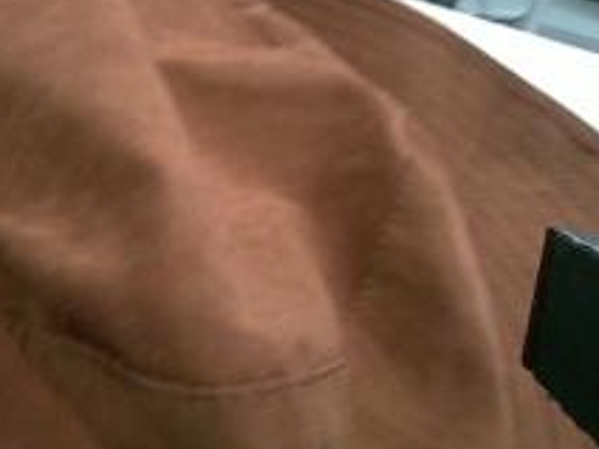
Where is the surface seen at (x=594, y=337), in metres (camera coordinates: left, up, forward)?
(-0.038, -0.015, 0.090)

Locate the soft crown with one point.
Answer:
[176, 176]

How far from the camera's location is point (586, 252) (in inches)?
3.62

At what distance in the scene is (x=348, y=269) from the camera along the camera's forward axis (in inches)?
5.54

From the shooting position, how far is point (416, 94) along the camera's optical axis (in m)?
0.271

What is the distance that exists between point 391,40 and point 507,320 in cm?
12.7

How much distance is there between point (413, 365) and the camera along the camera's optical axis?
5.08 inches

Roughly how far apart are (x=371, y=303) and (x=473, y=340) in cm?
2.1

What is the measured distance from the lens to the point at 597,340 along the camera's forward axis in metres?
0.089

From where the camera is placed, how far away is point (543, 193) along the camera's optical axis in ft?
0.808

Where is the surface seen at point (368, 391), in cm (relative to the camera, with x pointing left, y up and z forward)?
(-1.3, -3.3, 12.6)

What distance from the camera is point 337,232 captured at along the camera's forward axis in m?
0.143

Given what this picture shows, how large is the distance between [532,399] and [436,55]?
14.8 centimetres

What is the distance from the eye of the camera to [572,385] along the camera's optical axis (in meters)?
0.094
